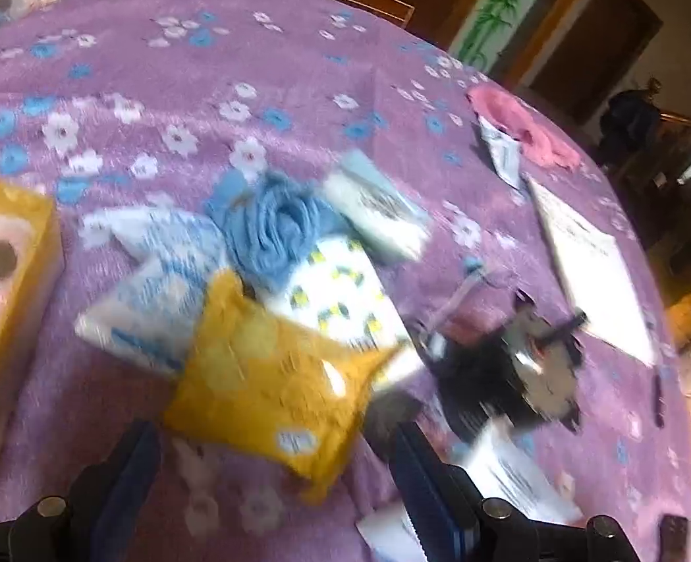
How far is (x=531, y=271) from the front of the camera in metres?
0.290

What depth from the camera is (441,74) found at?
51.8 centimetres

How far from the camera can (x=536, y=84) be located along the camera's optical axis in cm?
373.3

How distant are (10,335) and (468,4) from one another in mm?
1262

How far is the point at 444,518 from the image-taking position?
0.075 m

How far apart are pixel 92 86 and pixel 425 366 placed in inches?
11.75

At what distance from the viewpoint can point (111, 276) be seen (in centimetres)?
16.4

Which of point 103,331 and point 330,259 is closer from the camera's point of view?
point 103,331

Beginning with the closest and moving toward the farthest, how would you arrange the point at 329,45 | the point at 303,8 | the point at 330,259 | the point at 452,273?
the point at 330,259 < the point at 452,273 < the point at 329,45 < the point at 303,8

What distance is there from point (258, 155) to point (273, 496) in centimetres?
18.2

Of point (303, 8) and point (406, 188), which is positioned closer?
point (406, 188)

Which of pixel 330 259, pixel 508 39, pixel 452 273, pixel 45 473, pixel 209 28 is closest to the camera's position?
pixel 45 473

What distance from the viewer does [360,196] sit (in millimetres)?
171

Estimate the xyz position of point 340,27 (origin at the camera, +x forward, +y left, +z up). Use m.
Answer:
(0.468, -0.009, 0.341)

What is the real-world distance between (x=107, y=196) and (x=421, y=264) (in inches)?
7.48

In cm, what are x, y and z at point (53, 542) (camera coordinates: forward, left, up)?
(4.8, 5.2, -4.8)

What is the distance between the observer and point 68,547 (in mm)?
51

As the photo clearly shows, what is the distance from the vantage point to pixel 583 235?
0.419 m

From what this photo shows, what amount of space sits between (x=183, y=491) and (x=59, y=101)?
0.220 meters

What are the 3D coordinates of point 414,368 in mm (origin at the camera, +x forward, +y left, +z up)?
(165, -29, -36)

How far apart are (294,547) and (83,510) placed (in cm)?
10.2

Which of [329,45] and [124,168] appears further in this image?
[329,45]

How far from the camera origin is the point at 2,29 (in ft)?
0.741
